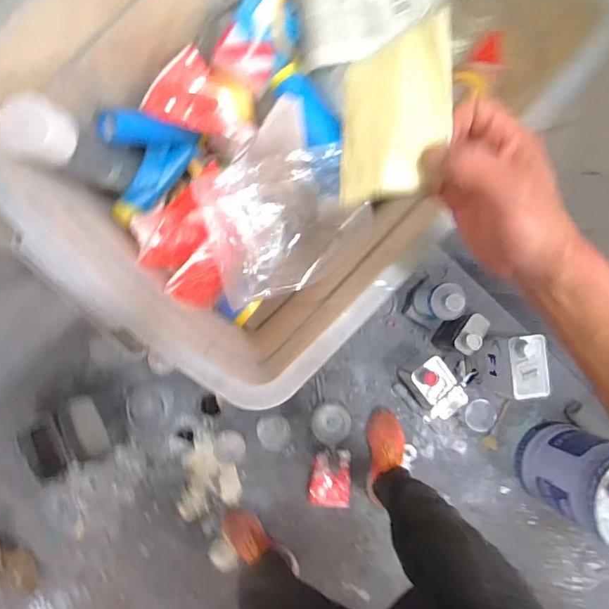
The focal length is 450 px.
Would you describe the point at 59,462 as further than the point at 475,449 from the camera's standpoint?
No

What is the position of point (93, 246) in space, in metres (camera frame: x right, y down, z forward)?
(-0.221, -0.060, 0.458)

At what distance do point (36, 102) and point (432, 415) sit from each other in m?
1.216

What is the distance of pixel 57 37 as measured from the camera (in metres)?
0.459

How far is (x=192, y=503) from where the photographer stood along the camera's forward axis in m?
1.419

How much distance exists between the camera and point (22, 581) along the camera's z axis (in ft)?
4.402

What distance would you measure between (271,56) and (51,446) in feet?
4.068

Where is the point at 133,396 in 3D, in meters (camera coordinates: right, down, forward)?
(-0.503, 0.269, 1.300)

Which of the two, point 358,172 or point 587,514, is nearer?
point 358,172

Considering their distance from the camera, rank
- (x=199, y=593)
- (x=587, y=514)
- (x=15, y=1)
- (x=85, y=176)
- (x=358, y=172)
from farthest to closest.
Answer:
1. (x=199, y=593)
2. (x=587, y=514)
3. (x=85, y=176)
4. (x=15, y=1)
5. (x=358, y=172)

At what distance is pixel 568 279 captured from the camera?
1.034 ft

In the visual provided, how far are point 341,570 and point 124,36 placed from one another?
1613mm

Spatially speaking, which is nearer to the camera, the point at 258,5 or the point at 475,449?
the point at 258,5

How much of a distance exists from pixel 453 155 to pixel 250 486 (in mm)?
1344

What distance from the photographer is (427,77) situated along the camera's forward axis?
0.316 metres

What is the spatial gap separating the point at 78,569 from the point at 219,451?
608mm

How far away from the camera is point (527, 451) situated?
4.806ft

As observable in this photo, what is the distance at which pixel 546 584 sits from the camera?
4.881 feet

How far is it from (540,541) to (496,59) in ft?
4.973

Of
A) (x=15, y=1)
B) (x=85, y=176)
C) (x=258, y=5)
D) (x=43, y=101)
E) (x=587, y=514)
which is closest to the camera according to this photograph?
(x=15, y=1)

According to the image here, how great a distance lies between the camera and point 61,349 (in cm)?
127.1

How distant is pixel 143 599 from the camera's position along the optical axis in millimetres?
1446

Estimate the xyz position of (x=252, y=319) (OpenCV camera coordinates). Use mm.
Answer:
(-87, 25, 730)
